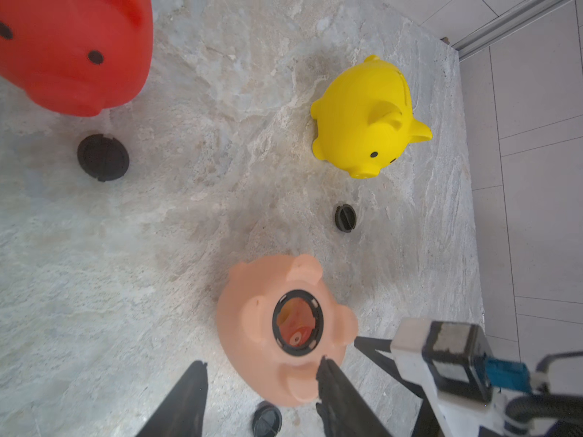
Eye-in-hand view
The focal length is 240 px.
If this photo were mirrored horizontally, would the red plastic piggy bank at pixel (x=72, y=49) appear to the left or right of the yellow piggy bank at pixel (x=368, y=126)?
right
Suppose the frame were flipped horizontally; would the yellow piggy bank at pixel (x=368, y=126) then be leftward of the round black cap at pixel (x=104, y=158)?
yes
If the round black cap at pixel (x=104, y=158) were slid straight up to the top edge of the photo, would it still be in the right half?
no
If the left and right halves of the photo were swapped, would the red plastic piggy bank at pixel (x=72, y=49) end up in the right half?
yes
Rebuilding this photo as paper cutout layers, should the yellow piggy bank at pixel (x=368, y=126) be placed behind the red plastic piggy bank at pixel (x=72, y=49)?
yes
